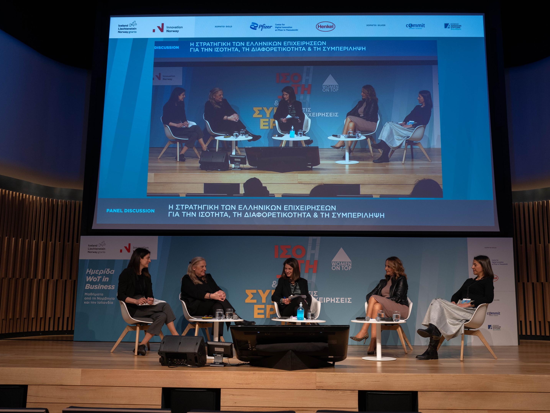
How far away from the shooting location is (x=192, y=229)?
610 centimetres

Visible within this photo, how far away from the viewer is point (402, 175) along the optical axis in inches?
238

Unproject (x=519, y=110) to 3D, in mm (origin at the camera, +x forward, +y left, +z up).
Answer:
(7763, -3996, 1575)

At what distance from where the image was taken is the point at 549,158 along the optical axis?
290 inches

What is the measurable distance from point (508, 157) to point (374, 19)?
8.25ft

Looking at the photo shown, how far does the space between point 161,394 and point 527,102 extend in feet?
23.4

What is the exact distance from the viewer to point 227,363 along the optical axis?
406 cm

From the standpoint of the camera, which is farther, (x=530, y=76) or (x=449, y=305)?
(x=530, y=76)

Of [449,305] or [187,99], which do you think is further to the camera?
[187,99]

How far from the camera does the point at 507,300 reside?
6.26m

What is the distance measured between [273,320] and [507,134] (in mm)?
3979

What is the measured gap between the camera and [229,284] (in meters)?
6.43

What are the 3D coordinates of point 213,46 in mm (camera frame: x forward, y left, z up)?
(6395, 808, 2117)

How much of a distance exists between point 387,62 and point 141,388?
4.89 metres

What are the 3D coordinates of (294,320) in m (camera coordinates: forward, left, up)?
(5.18, -0.21, -1.22)

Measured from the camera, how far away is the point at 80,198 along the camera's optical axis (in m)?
8.04

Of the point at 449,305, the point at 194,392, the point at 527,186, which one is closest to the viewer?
the point at 194,392

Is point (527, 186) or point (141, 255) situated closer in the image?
point (141, 255)

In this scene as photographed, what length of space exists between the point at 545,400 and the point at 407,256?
10.2ft

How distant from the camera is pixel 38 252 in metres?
7.45

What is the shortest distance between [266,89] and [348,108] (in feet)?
3.63

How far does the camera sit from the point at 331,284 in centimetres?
635

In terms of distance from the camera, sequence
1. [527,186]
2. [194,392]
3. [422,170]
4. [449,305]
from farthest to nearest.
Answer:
[527,186] > [422,170] > [449,305] > [194,392]
